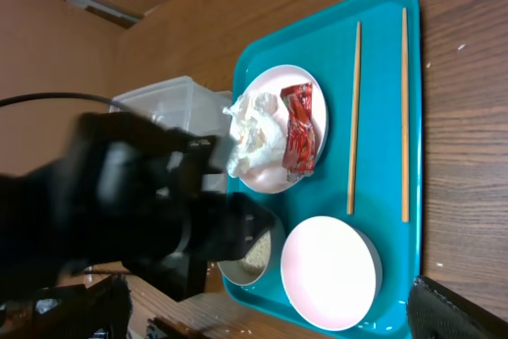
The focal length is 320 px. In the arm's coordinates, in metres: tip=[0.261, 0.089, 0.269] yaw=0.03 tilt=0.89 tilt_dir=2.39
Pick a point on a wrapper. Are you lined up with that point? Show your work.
Wrapper: pixel (299, 128)
Where the gripper would land if it went straight down: (461, 245)
Error right in the image ≈ -0.173 m
Error up in the image ≈ 0.144 m
Image right, in the arm's axes = (cos(yaw), sin(yaw)) = (cos(0.03), sin(0.03)) = (1.000, 0.030)
Image up, in the arm's axes = (-sin(yaw), cos(yaw)) = (-0.030, 1.000)
Move = error right · image right + error up · image up = -0.173 · (1.000, 0.030) + 0.144 · (-0.030, 1.000) = (-0.177, 0.139) m
Goal = tip + move = (0.261, 0.089) + (-0.177, 0.139) = (0.084, 0.228) m
Length of the move = √((-0.177)² + 0.139²) = 0.225 m
Lined up (within 0.02 m)? 0.225 ≥ 0.02, so no
